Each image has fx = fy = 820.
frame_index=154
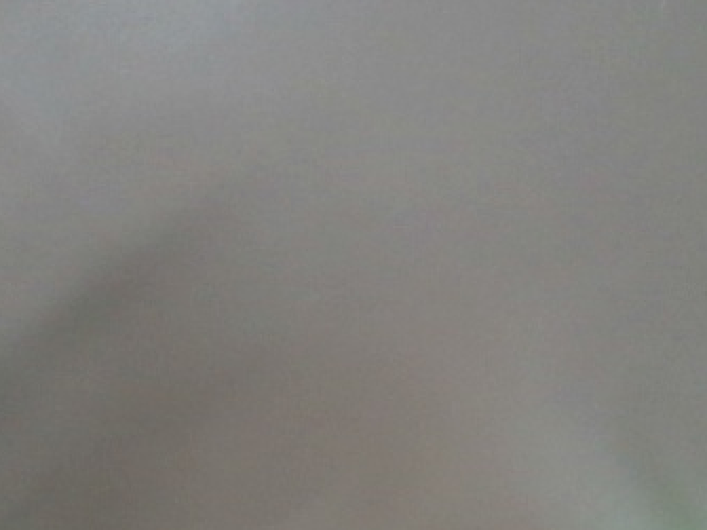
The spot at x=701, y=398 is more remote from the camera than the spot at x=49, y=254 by 0.137 meters.
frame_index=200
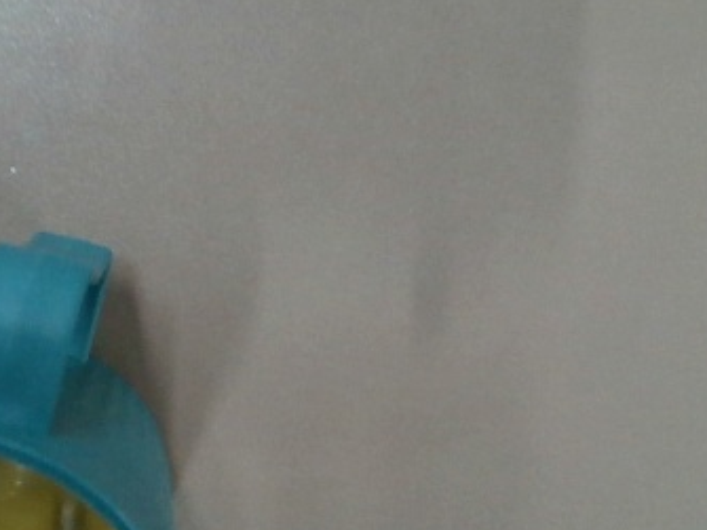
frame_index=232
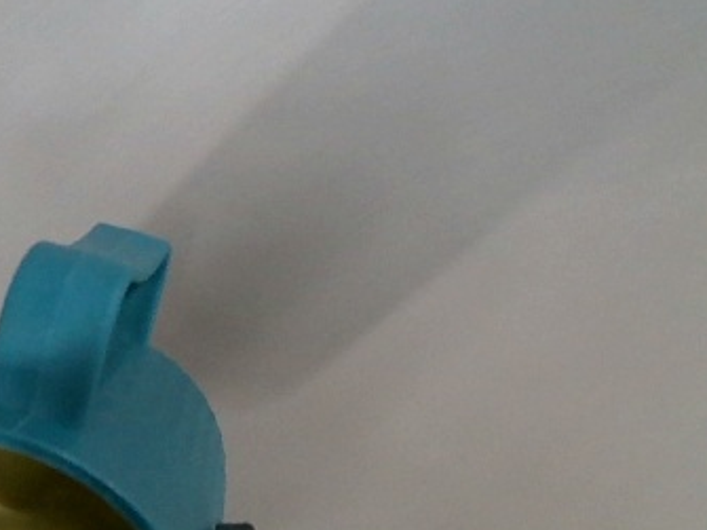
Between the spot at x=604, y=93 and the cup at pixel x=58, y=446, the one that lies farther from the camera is the spot at x=604, y=93.
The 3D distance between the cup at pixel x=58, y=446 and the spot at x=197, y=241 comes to 0.142 meters.
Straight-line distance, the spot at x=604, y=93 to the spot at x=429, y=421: 0.122 meters.
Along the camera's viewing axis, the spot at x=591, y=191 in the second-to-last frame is 0.225 meters out.
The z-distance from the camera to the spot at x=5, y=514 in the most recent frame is 0.194 meters.
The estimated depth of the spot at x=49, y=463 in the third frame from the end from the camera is 0.527 meters.
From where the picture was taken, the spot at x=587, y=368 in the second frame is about 0.230 meters away.
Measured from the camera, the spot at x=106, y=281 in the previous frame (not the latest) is 0.196 meters away.
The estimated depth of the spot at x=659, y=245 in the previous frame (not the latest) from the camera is 0.231 meters.
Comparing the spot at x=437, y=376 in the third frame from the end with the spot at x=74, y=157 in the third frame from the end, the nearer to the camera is the spot at x=74, y=157 in the third frame from the end.
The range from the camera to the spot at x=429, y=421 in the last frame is 0.288 meters.
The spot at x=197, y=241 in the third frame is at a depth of 0.258 meters.
